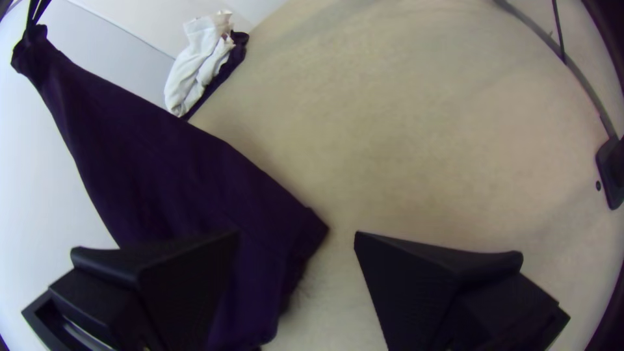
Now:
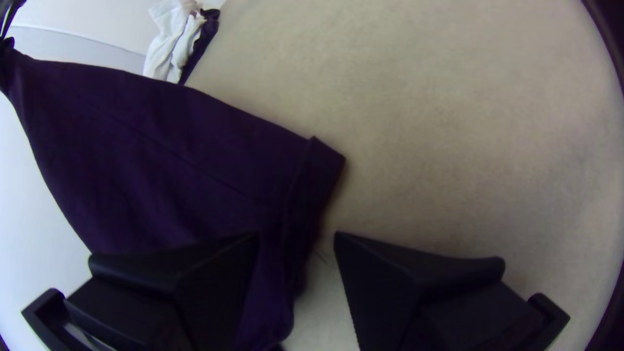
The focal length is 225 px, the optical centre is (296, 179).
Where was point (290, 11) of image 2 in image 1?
[312, 72]
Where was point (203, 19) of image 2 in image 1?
[232, 44]
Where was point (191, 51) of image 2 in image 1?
[216, 73]
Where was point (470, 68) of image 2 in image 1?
[437, 177]
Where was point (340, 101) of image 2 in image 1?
[335, 179]
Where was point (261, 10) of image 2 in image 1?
[287, 57]
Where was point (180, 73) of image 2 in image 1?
[202, 90]
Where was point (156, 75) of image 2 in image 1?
[180, 87]
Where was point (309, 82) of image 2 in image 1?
[315, 154]
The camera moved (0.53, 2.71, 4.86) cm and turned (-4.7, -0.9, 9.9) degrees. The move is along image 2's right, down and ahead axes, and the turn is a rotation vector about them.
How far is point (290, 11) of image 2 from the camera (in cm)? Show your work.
In image 1: (312, 72)
Lens distortion: too large to triangulate
Estimated depth ≈ 18.9 cm
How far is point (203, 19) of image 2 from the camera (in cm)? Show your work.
In image 1: (232, 44)
Lens distortion: too large to triangulate
Estimated depth ≈ 36.3 cm
